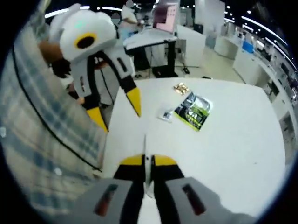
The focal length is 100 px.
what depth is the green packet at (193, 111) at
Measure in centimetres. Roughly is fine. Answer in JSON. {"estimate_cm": 33}
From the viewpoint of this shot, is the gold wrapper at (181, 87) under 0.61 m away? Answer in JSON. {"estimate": true}
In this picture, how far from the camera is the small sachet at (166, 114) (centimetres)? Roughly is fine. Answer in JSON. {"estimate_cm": 34}
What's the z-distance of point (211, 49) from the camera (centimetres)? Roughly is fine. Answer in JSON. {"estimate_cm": 252}
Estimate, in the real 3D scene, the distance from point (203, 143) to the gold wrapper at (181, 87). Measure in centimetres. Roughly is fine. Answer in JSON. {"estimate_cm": 25}
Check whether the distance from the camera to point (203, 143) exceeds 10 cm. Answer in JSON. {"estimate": true}
